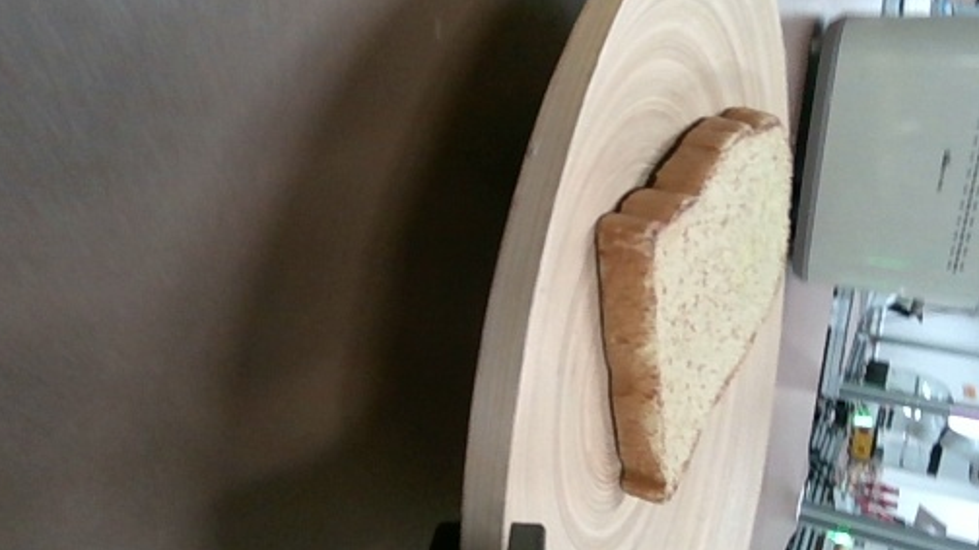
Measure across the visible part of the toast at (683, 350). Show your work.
Physical size ≈ 12.5 cm
Edge pixels: (676, 488), (697, 121)
Size in pixels = √((697 - 676)² + (488 - 121)²) = 368 px
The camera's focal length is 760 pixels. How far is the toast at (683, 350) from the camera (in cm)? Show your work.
Distance from the camera = focal length × physical size / size in pixels = 760 × 12.5 / 368 = 25.8 cm
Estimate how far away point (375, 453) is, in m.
0.178
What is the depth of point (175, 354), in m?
0.124
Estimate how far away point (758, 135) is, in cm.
26.0
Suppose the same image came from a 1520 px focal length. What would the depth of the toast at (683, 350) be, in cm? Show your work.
Distance from the camera = focal length × physical size / size in pixels = 1520 × 12.5 / 368 = 51.6 cm
